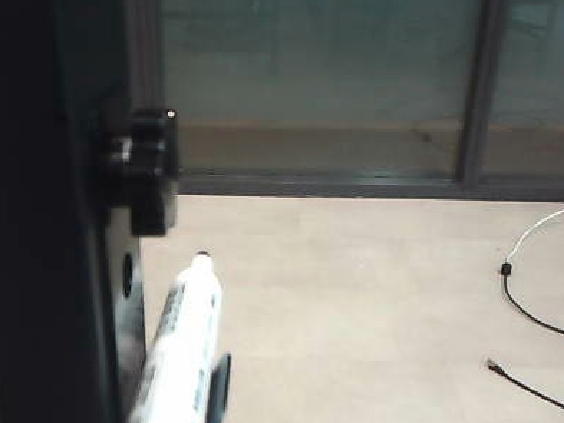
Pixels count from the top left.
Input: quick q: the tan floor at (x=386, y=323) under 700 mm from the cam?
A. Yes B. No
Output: B
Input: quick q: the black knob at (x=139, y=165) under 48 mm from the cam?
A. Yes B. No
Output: B
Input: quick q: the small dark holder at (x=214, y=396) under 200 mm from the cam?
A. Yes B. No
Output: A
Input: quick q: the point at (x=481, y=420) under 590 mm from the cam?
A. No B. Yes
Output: A
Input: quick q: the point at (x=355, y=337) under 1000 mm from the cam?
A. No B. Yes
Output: A
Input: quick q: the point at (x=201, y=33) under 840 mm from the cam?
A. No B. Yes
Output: A
